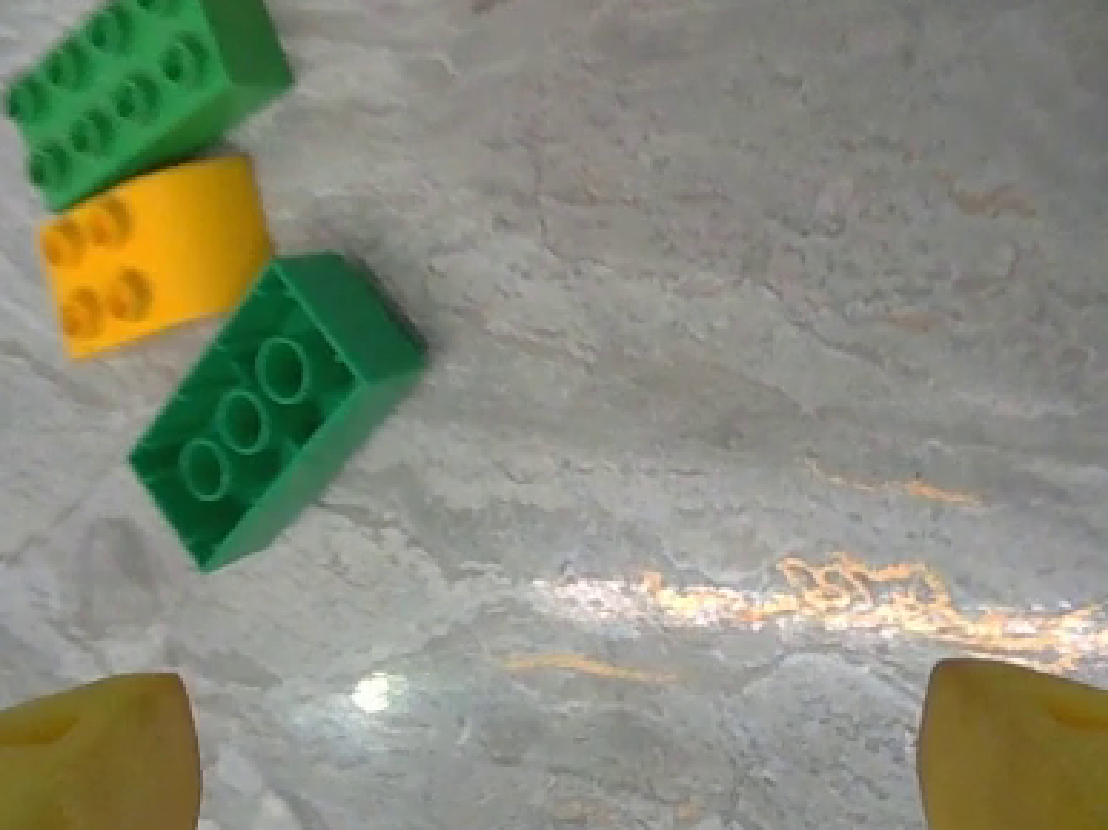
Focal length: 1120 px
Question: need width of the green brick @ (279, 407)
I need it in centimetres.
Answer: 3.5 centimetres.

